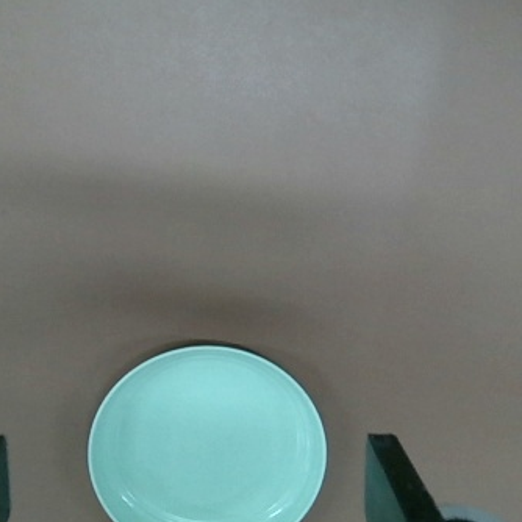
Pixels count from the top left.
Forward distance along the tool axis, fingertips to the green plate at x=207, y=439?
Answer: Approximately 0.344 metres.
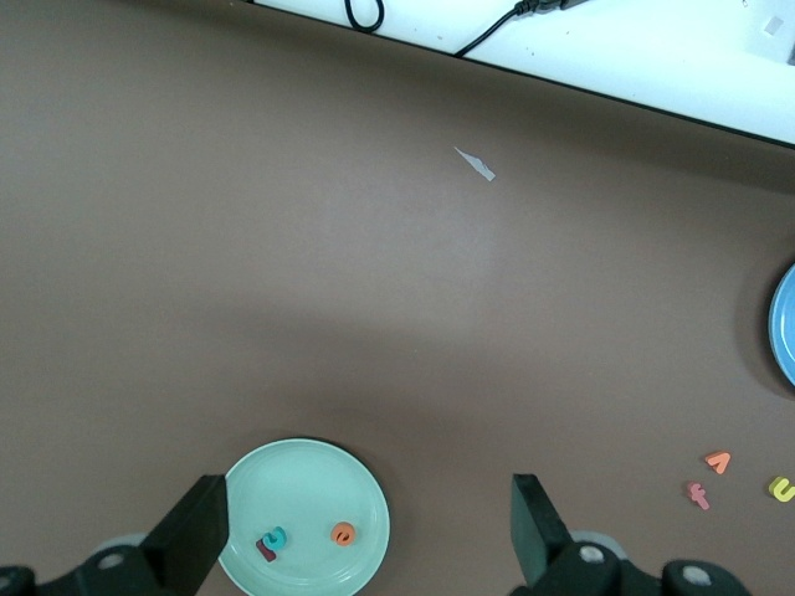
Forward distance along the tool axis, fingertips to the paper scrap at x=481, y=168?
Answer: Approximately 0.383 metres.
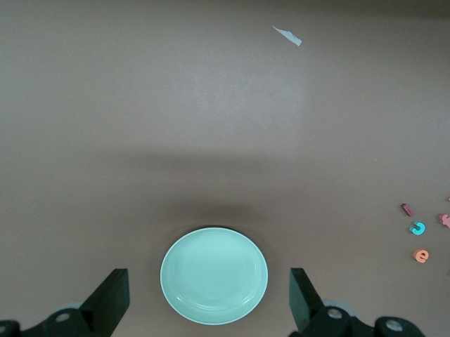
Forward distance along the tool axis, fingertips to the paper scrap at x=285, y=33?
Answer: Approximately 0.312 metres.
